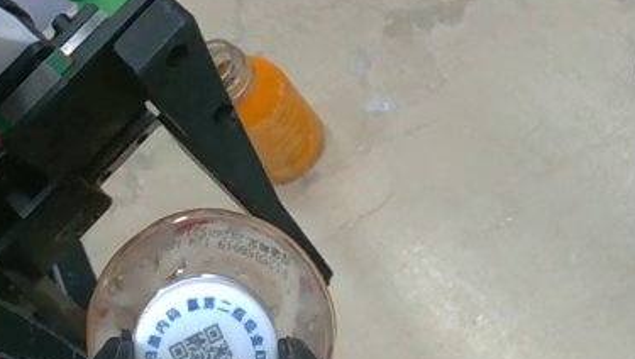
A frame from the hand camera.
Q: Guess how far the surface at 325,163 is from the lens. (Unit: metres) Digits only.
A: 0.524
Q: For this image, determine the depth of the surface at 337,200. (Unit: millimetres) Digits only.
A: 509
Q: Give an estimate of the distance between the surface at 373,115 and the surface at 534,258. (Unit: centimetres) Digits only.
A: 14.9
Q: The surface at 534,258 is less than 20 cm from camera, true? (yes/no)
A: No
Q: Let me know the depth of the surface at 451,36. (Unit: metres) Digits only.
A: 0.528
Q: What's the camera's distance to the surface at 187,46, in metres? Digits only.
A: 0.200
